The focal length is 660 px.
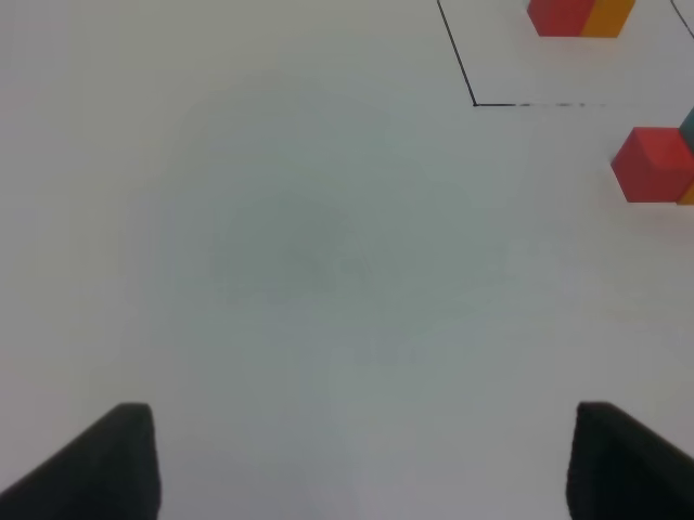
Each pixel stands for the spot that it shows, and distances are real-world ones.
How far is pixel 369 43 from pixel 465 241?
0.230m

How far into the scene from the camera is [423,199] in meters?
0.479

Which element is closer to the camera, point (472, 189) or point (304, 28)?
point (472, 189)

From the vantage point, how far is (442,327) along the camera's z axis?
1.359 feet

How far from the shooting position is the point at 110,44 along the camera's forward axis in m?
0.555

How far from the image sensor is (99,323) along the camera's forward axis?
15.54 inches

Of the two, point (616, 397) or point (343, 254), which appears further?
point (343, 254)

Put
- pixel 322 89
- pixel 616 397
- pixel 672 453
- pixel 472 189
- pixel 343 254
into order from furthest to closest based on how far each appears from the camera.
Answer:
pixel 322 89 > pixel 472 189 > pixel 343 254 > pixel 616 397 > pixel 672 453

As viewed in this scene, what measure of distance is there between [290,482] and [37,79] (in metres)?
0.379

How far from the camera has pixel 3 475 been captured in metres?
0.337

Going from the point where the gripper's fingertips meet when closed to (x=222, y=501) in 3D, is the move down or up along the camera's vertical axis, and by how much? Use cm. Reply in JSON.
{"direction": "down", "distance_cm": 9.1}

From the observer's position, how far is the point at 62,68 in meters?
0.532

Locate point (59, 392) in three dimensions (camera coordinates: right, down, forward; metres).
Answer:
(-0.162, 0.071, 0.366)

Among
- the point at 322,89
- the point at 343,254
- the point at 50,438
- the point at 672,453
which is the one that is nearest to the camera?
the point at 672,453

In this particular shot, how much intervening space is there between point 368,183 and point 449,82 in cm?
14.3

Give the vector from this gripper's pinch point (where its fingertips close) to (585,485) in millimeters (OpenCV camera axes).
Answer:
(37, 9, -7)

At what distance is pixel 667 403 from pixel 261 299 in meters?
0.253

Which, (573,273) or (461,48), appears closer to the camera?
(573,273)

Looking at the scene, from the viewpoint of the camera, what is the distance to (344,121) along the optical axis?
0.523m

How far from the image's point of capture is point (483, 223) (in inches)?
18.51

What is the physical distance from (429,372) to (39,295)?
241 millimetres

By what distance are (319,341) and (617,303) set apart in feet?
0.656

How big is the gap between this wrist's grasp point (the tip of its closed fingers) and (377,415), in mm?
257

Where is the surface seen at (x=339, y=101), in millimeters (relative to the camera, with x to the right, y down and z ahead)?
(-11, -133, 537)

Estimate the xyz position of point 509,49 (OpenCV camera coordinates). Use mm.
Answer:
(141, -194, 599)

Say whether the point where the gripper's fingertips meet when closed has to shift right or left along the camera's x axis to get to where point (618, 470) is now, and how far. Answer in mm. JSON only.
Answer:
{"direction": "right", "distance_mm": 38}

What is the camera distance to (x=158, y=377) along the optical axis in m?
0.377
